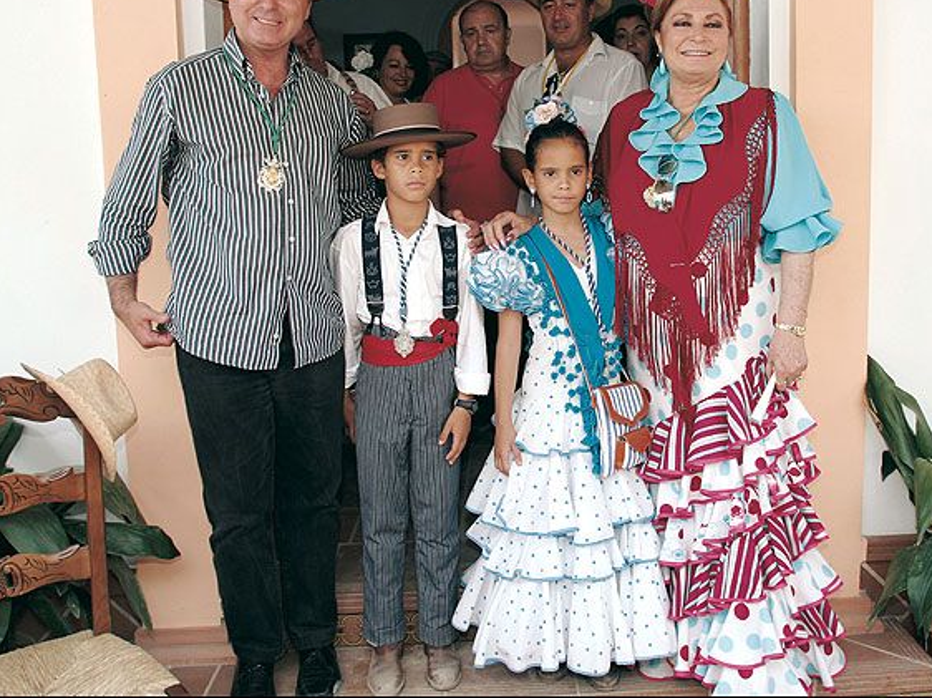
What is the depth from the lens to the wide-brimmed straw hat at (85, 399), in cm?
252.0
